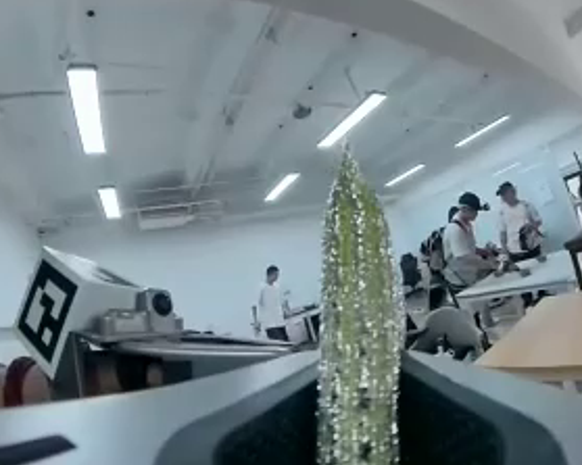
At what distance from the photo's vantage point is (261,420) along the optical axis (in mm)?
77

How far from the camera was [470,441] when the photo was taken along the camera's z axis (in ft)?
0.215

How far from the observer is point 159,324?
0.253 metres

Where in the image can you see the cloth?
(359, 382)

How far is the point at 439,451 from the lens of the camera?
74mm

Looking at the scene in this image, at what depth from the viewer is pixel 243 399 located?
8.1 cm

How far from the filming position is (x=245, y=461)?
74 mm

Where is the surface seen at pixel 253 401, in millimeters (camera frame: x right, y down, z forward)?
(-11, 44, 81)

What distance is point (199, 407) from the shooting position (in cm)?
8.1

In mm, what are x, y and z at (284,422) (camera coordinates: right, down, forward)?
(-3, 52, 82)

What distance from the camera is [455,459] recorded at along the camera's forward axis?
0.069 meters
